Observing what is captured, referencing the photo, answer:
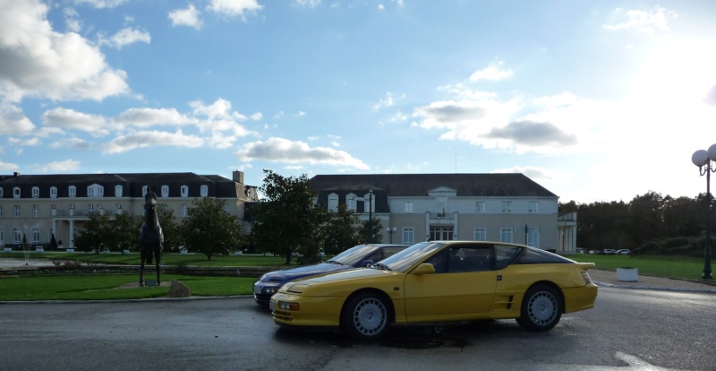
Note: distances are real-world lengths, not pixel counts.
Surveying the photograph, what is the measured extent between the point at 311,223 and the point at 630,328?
82.7ft

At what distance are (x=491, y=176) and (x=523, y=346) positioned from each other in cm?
6572

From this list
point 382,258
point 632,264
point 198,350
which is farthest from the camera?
point 632,264

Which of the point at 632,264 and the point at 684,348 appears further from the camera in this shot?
the point at 632,264

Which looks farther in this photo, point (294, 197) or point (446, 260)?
point (294, 197)

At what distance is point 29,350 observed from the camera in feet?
27.3

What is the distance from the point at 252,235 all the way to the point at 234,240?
370 inches

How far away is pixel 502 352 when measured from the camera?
27.2 ft

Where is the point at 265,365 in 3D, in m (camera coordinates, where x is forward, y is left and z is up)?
(7.39, 1.11, -2.15)

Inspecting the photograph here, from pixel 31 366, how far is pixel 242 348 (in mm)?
2564

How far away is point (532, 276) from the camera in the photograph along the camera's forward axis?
32.6ft

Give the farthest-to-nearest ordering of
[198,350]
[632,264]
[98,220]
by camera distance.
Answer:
[98,220], [632,264], [198,350]

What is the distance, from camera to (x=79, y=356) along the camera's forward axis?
7953mm

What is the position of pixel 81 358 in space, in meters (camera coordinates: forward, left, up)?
(7.84, 3.51, -2.19)

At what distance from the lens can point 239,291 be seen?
16.6 meters

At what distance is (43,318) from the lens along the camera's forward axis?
1162cm

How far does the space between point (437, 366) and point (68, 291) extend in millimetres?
12839

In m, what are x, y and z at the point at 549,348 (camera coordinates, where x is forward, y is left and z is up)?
(8.64, -2.68, -2.28)

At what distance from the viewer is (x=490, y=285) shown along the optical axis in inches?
381

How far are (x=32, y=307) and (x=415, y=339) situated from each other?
9049mm

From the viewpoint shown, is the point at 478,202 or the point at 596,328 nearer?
the point at 596,328

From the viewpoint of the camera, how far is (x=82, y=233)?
5250 centimetres

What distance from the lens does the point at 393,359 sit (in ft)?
25.6
